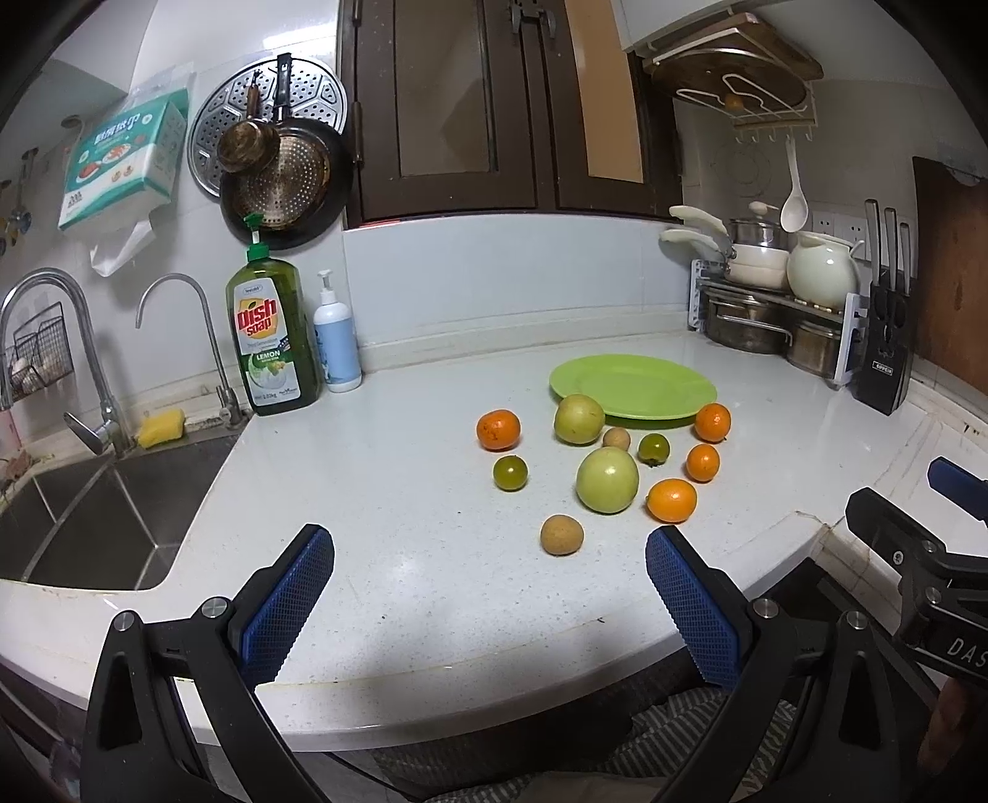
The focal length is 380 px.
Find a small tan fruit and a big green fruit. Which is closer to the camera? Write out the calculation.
Small tan fruit: at (560, 536), depth ≈ 23.2 cm
Big green fruit: at (609, 472), depth ≈ 26.2 cm
Depths: 23.2 < 26.2
Answer: small tan fruit
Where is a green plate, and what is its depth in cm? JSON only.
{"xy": [646, 388], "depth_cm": 47.3}
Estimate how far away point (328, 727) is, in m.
0.131
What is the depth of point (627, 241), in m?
0.677
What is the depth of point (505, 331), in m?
0.670
